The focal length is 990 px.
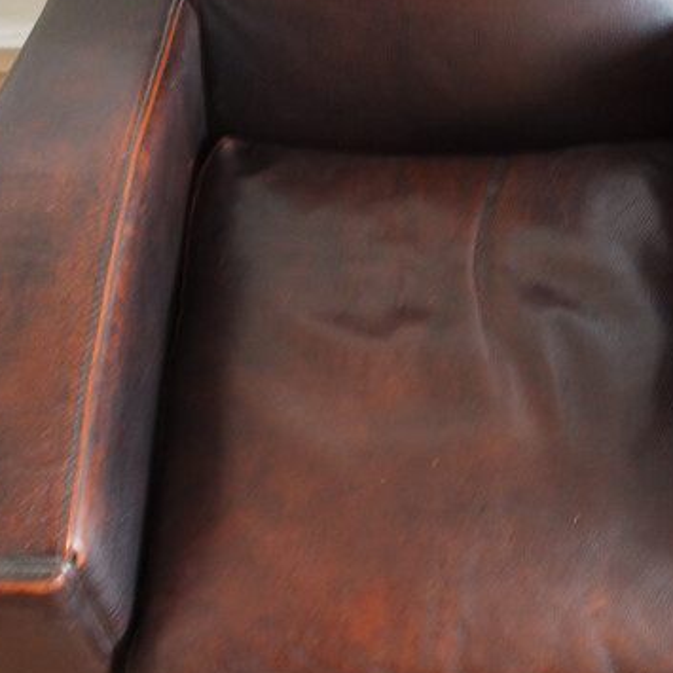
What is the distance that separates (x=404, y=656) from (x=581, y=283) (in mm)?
386

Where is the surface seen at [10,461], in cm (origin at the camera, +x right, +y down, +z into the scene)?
(-22, 8, 70)

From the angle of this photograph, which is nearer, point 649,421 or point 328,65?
point 649,421

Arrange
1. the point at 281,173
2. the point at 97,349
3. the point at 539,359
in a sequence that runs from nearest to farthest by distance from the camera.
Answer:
the point at 97,349, the point at 539,359, the point at 281,173

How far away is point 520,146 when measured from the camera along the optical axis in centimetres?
110

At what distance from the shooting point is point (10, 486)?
0.69 m

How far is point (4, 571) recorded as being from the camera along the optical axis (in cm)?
68

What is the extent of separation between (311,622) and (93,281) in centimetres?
31

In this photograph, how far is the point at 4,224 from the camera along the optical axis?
0.81 metres

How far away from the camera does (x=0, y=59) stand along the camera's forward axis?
154cm

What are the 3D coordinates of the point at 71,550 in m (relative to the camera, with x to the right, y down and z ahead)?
(-0.17, 0.14, 0.69)

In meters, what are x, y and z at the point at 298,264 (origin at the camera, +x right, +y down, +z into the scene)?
(-0.04, -0.07, 0.99)

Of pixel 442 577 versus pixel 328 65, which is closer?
pixel 442 577

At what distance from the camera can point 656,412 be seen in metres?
0.86

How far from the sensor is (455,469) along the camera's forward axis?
2.75 ft

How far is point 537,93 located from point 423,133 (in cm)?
14

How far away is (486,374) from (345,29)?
0.40 meters

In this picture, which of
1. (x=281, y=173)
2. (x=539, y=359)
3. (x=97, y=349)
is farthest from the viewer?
(x=281, y=173)

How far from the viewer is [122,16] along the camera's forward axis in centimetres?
100

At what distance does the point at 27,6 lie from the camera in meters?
1.47

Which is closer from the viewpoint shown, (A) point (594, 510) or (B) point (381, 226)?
(A) point (594, 510)

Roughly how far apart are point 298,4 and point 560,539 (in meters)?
0.60

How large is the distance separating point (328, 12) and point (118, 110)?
0.26 m
